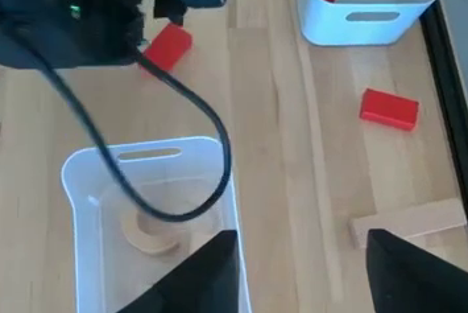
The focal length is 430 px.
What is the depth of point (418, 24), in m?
0.525
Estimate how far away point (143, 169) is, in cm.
40.9
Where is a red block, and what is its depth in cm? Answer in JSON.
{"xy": [392, 110], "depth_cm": 47.5}
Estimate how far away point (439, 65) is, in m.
0.499
